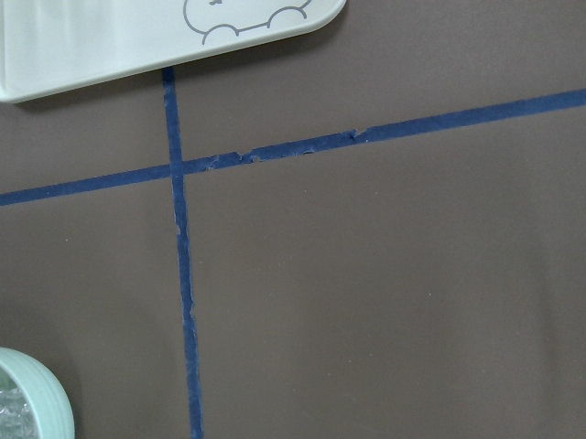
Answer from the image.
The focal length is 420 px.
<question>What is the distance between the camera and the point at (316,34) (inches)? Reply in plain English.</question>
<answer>Estimated at 11.5 inches.</answer>
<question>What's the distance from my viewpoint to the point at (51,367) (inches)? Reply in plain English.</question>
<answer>Roughly 12.8 inches.</answer>
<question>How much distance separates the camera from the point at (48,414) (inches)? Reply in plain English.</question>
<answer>Close to 10.6 inches.</answer>
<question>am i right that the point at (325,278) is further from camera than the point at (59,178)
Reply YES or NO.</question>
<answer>NO.</answer>
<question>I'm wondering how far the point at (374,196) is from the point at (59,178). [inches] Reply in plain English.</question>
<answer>I'd say 9.7 inches.</answer>
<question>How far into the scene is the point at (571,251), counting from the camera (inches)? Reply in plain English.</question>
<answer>Approximately 9.6 inches.</answer>
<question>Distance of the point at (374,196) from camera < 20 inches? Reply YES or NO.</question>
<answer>YES.</answer>
